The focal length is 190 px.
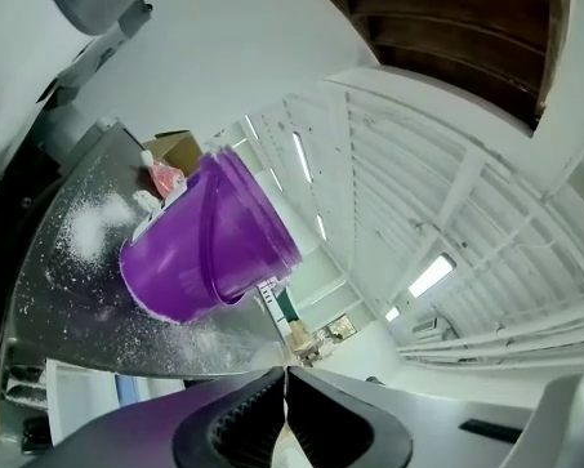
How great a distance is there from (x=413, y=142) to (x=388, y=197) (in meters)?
0.98

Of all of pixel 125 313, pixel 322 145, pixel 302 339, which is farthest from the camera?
pixel 302 339

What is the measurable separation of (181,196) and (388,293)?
4.77 metres

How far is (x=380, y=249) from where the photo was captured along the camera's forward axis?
3.52m

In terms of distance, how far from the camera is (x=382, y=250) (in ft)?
11.54

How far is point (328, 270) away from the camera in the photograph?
5069 mm

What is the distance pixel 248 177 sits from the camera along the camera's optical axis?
15.6cm

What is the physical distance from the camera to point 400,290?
332.6cm

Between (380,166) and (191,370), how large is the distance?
282.0 cm

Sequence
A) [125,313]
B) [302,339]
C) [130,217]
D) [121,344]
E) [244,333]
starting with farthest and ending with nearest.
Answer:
[302,339] > [244,333] > [130,217] > [125,313] > [121,344]

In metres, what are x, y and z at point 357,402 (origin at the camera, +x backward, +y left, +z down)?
(-0.054, -0.026, 0.062)

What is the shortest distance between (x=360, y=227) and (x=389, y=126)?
2242 mm

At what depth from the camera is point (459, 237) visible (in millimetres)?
1731

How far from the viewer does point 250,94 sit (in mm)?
1247

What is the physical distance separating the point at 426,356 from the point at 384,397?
455.5 centimetres

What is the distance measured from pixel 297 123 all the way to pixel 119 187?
4023 mm

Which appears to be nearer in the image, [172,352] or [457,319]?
[172,352]

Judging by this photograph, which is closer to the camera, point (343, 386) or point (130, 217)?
point (343, 386)

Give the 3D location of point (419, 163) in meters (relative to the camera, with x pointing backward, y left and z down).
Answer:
(-1.828, -1.307, -0.772)

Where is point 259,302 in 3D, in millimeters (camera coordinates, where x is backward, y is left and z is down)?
(-578, 101, 214)

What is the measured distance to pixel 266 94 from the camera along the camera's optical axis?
4.271 feet

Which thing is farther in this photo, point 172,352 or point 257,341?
point 257,341

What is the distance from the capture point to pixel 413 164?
1917mm
